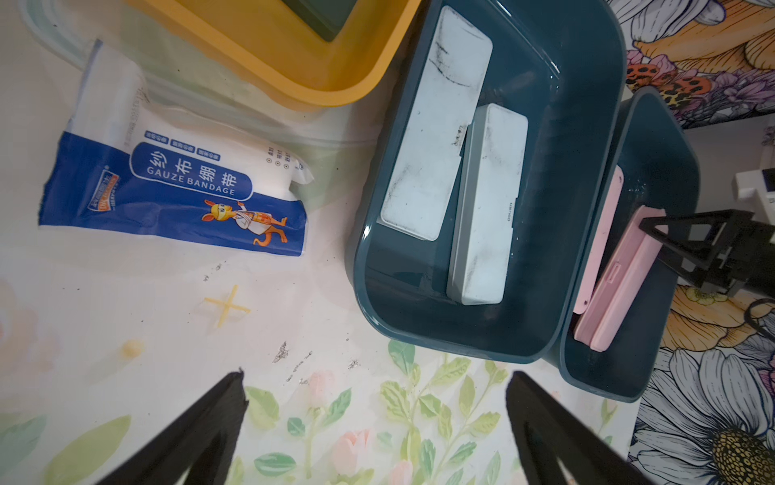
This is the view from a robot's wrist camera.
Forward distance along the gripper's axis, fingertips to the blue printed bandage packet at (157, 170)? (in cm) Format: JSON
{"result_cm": 9}
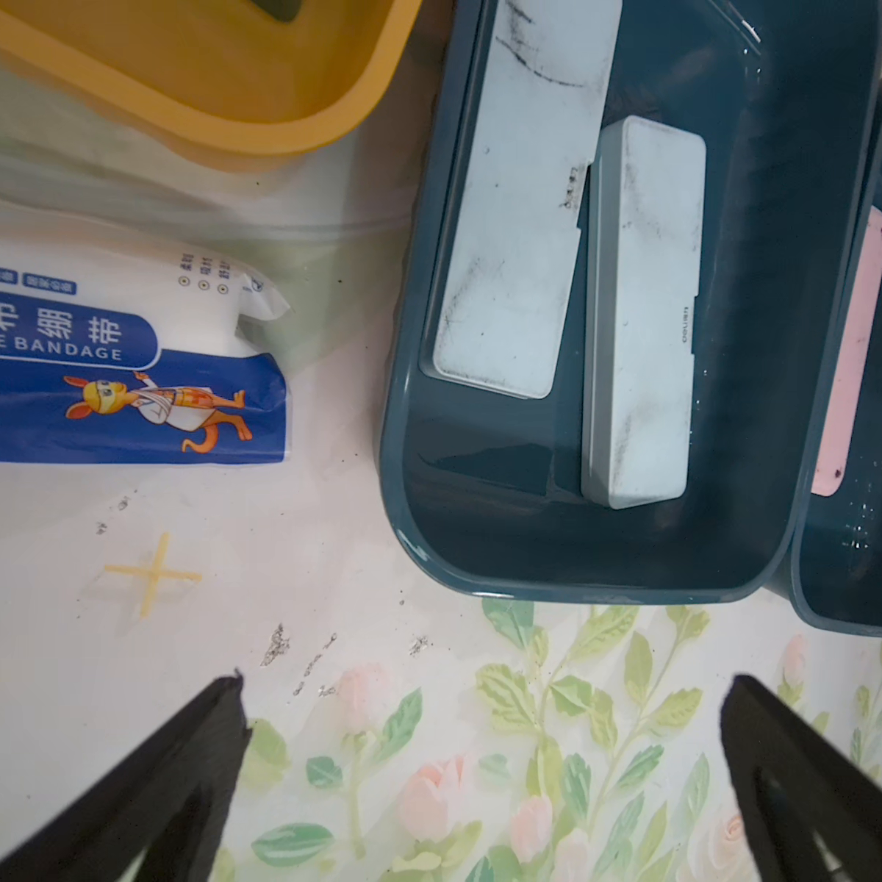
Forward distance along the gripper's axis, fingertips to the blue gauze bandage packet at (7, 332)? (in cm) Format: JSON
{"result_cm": 8}
